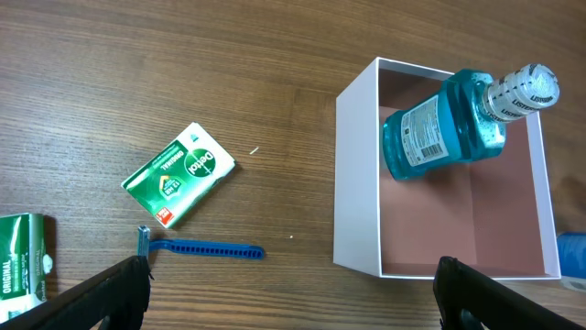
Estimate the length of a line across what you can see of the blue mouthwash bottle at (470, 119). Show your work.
Physical size ≈ 7.4 cm
Edges: (458, 72), (481, 159)
Apparent size = sqrt((481 - 458)^2 + (159 - 72)^2) = 90 px
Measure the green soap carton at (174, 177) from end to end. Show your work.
Physical size ≈ 8.4 cm
Edges: (144, 207), (214, 140)
Apparent size = sqrt((214 - 144)^2 + (207 - 140)^2) = 97 px
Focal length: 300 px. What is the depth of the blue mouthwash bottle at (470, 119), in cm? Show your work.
Depth = focal length * physical size / apparent size = 300 * 7.4 / 90 = 24.7 cm
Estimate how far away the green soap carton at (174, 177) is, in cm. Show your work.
Depth = focal length * physical size / apparent size = 300 * 8.4 / 97 = 26.0 cm
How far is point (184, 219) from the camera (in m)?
0.286
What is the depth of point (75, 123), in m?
0.279
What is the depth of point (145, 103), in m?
0.299
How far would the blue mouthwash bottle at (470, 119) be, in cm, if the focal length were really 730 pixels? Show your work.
Depth = focal length * physical size / apparent size = 730 * 7.4 / 90 = 60.0 cm
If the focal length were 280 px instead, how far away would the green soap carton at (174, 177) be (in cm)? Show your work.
Depth = focal length * physical size / apparent size = 280 * 8.4 / 97 = 24.2 cm
